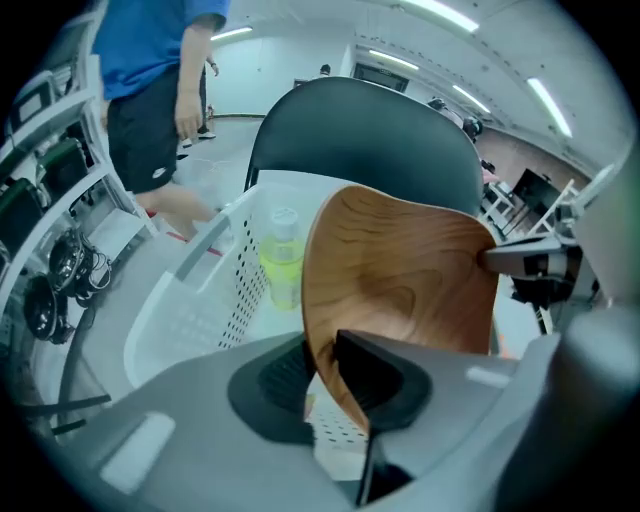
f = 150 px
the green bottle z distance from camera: 6.2 inches
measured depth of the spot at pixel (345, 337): 3.4 inches
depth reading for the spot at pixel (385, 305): 6.5 inches
